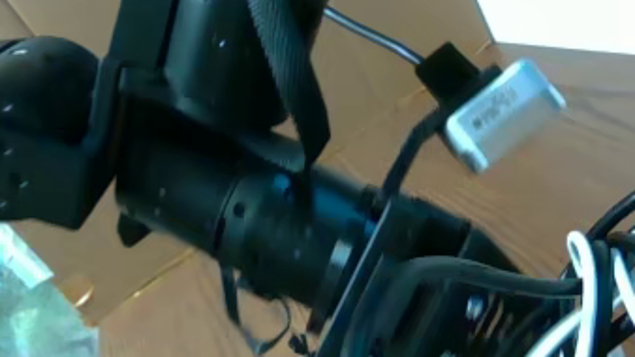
**Question:** which one is more distant point 429,290 or point 416,34
**Answer:** point 416,34

**Question:** If you stretched a string from point 348,290 straight to point 346,222, how long would it be? I need it in centimeters.
**Answer:** roughly 2.8 cm

**Question:** What's the z-distance of point 418,164 from the camera? I need it in centimeters.
**Answer:** roughly 81.3 cm

**Question:** Compute the depth of point 592,143 in camera coordinates. I need it in centimeters.
**Answer:** roughly 64.2 cm

**Question:** delta depth point 564,31 vs point 346,222? I need it in centimeters.
**Answer:** roughly 62.3 cm

**Question:** I want to know how far point 348,290 is from the camera. I need it in centimeters.
**Answer:** roughly 21.1 cm

**Question:** Any idea how far point 592,143 is from point 429,290? I need it in centimeters.
**Answer:** roughly 51.6 cm

